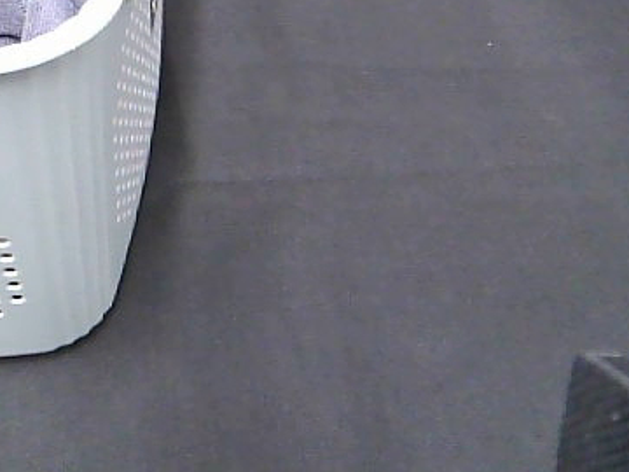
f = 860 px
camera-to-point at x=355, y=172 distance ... 48.9 cm
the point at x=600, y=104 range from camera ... 54.5 cm
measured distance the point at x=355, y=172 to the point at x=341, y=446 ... 16.3 cm
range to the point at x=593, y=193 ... 50.0 cm
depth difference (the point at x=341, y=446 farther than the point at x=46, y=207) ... 8.4 cm
